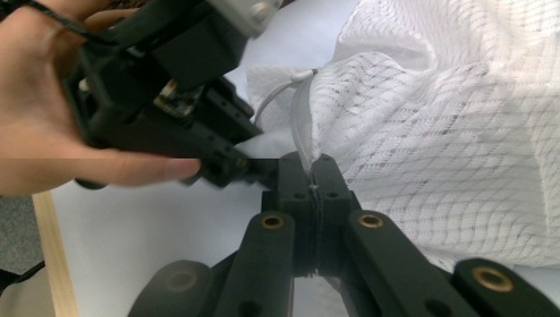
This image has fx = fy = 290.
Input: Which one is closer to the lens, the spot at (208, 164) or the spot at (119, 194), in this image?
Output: the spot at (208, 164)
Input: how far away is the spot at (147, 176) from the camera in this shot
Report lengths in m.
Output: approx. 0.13 m
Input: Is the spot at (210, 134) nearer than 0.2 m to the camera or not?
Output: yes
